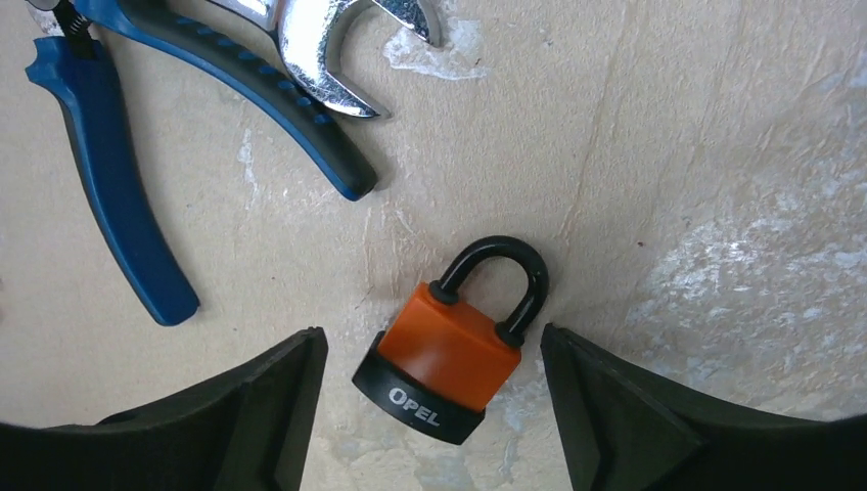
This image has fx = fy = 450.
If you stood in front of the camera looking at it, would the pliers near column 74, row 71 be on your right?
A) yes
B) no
A)
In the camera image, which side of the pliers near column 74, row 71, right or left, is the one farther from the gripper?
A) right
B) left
B)
